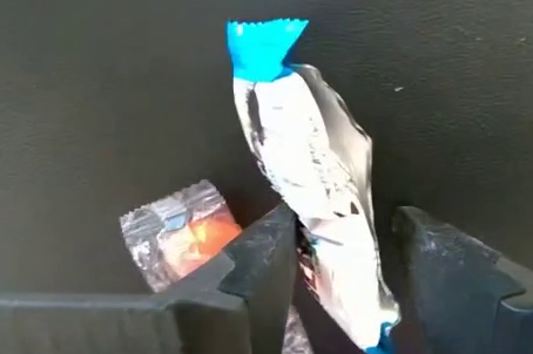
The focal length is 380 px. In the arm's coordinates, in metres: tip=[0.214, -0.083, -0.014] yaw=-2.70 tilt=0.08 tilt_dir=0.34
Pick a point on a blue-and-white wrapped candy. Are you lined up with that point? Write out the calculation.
Blue-and-white wrapped candy: pixel (294, 118)
Going straight down, the gripper lands at: (355, 222)
Error right in the picture ≈ -0.013 m
Error up in the picture ≈ 0.035 m
Picture right, in the arm's axes = (cos(yaw), sin(yaw)) = (cos(-2.70), sin(-2.70)) = (-0.904, -0.427)
Picture up, in the arm's axes = (-sin(yaw), cos(yaw)) = (0.427, -0.904)
Move = error right · picture right + error up · picture up = -0.013 · (-0.904, -0.427) + 0.035 · (0.427, -0.904) = (0.027, -0.026) m
Target = tip + move = (0.214, -0.083) + (0.027, -0.026) = (0.241, -0.109) m
Length of the move = √(0.027² + (-0.026)²) = 0.037 m
Lined up (within 0.02 m)? 0.037 ≥ 0.02, so no
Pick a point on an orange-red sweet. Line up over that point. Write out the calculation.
Orange-red sweet: pixel (177, 230)
Going straight down, the gripper lands at: (355, 222)
Error right in the picture ≈ -0.045 m
Error up in the picture ≈ 0.005 m (measured parallel to the ground, though from here the point appears below the landing spot)
Picture right, in the arm's axes = (cos(yaw), sin(yaw)) = (cos(-2.70), sin(-2.70)) = (-0.904, -0.427)
Picture up, in the arm's axes = (-sin(yaw), cos(yaw)) = (0.427, -0.904)
Move = error right · picture right + error up · picture up = -0.045 · (-0.904, -0.427) + 0.005 · (0.427, -0.904) = (0.043, 0.015) m
Target = tip + move = (0.214, -0.083) + (0.043, 0.015) = (0.257, -0.068) m
Length of the move = √(0.043² + 0.015²) = 0.046 m
Already lined up (within 0.02 m)? 0.046 ≥ 0.02, so no
